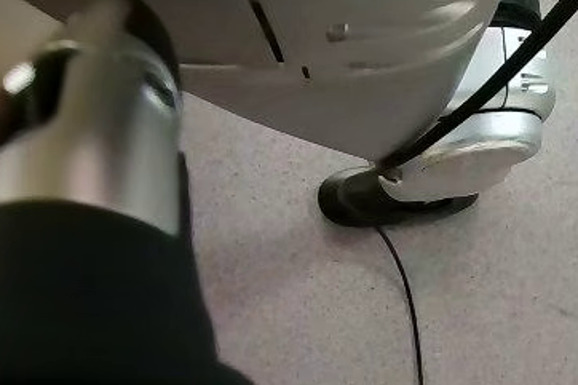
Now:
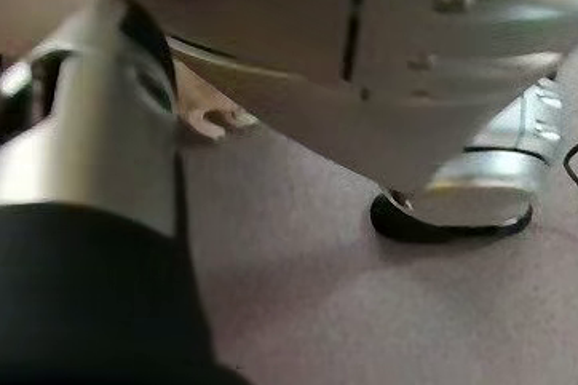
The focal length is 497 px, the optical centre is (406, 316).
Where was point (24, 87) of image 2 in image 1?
on the gripper
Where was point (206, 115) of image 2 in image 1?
hidden
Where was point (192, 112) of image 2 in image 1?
hidden
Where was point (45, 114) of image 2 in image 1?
on the gripper
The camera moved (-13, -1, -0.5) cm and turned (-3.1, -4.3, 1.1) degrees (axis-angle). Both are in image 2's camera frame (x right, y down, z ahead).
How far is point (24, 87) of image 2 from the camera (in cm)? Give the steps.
Match in image 1: it moves with the camera, so can't triangulate
Depth by eye ~ 6.1 cm
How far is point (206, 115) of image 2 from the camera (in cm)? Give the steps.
Match in image 1: hidden, so can't triangulate
Depth by eye ~ 58.0 cm
